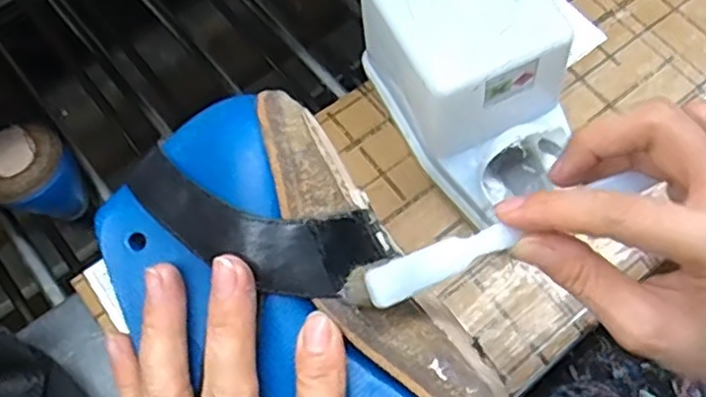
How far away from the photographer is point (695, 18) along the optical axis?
51.3 cm

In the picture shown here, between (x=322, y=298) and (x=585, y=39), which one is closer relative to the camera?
(x=322, y=298)

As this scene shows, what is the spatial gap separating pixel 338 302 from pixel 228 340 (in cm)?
3.7

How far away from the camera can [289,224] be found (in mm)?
233

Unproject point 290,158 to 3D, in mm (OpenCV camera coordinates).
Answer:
(-20, -13, 237)

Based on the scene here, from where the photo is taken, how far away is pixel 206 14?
3.218ft

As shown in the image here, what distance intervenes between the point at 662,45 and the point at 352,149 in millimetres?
250

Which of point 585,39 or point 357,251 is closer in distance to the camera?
point 357,251

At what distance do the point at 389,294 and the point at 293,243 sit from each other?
0.037 meters

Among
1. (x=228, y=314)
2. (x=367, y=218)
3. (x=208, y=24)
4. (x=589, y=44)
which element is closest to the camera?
(x=228, y=314)

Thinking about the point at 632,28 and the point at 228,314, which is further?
the point at 632,28

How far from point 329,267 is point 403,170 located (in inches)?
9.97

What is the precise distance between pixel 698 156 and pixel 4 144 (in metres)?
0.466

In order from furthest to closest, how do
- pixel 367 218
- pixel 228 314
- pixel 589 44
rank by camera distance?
pixel 589 44 → pixel 367 218 → pixel 228 314

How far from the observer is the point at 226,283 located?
227 mm

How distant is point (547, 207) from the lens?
0.232 m

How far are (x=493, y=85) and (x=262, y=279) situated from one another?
0.217 m

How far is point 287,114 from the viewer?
247 mm

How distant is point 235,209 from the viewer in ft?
0.778

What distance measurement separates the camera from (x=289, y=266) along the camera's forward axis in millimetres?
233

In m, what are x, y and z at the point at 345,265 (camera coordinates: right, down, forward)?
(-0.002, 0.023, 0.236)

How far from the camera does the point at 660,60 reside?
1.638ft

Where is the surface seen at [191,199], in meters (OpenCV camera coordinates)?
(-0.054, 0.000, 0.244)
